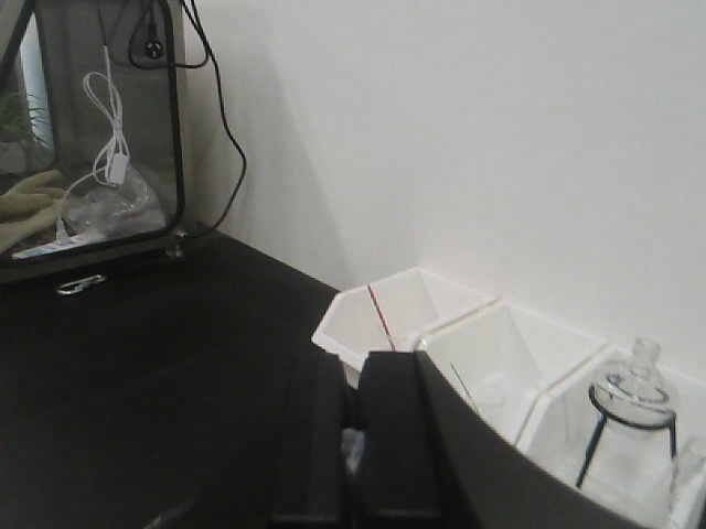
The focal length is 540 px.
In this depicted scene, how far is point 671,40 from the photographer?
60.2cm

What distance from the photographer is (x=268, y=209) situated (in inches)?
48.02

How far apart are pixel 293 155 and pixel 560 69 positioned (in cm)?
57.1

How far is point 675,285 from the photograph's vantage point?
65.0 cm

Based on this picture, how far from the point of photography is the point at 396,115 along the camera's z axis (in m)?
0.898

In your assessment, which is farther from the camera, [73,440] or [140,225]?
[140,225]

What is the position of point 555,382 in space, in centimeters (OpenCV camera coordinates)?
(22.7, 15.1, 62.3)

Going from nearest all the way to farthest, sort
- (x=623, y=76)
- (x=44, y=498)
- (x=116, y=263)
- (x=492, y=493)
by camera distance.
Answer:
(x=492, y=493) → (x=44, y=498) → (x=623, y=76) → (x=116, y=263)

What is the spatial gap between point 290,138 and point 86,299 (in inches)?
19.37

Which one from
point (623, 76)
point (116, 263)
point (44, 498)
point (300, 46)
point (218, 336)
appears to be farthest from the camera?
point (116, 263)

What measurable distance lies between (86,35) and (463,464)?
3.688 ft

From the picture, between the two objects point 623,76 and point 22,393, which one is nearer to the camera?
point 623,76

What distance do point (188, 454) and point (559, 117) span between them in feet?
2.032

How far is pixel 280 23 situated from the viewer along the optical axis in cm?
105.5

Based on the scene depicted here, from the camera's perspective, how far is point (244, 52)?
115.8cm

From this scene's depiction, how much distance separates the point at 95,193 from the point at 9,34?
0.323 meters

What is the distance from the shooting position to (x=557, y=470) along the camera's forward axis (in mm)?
627

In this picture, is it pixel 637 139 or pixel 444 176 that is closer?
pixel 637 139

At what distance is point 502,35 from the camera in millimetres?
739

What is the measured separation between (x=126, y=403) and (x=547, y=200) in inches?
24.57

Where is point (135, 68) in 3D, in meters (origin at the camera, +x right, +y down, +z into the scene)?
(-0.423, -0.350, 1.052)

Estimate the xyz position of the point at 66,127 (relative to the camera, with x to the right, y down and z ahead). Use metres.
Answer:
(-0.543, -0.232, 1.031)

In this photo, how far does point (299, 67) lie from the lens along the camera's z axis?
3.424ft
